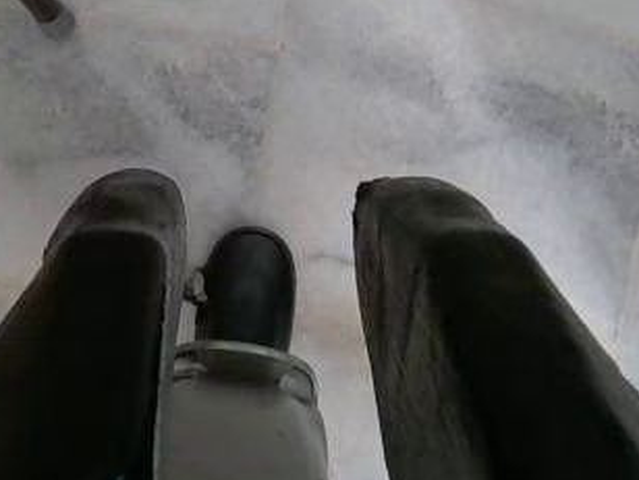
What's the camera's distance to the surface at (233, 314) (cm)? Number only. 61.6
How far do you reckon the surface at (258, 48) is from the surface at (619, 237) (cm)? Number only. 30.3
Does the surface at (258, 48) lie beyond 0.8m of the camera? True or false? False.
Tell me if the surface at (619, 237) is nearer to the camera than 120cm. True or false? True.
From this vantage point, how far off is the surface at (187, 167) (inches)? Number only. 24.5
